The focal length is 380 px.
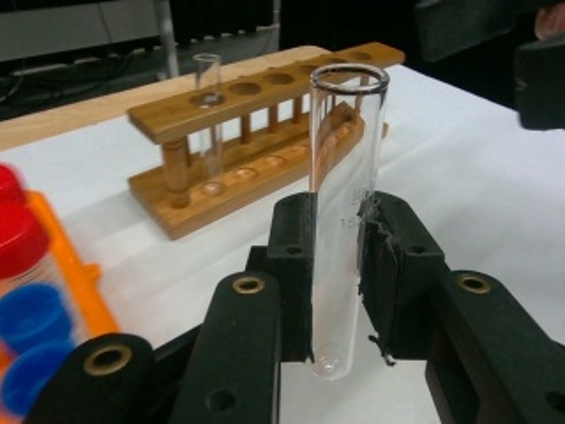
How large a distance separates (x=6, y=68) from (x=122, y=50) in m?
0.538

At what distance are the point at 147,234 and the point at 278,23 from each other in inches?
106.94

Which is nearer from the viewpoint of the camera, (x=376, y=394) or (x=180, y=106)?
(x=376, y=394)

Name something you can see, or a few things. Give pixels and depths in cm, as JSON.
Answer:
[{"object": "wooden rack", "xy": [263, 140], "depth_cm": 34.7}, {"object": "tube", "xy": [343, 219], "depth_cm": 7.6}]

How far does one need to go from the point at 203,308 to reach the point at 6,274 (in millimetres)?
136

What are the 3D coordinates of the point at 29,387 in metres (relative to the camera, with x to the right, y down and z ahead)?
(-0.052, 0.037, 0.082)

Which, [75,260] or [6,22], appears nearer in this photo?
[75,260]

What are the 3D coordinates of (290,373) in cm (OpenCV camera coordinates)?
(0.4, 8.6, 20.2)

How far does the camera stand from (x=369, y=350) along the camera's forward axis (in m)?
0.213

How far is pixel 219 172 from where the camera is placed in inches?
11.08

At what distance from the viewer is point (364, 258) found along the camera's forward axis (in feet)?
0.269

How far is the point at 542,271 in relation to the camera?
0.262m

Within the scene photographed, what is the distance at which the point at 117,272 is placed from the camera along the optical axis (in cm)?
24.9

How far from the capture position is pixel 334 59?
31.6 centimetres

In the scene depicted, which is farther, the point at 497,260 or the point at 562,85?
the point at 497,260

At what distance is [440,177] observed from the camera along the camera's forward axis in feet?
1.123

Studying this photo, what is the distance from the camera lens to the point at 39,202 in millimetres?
224

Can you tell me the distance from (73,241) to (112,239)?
0.025 meters
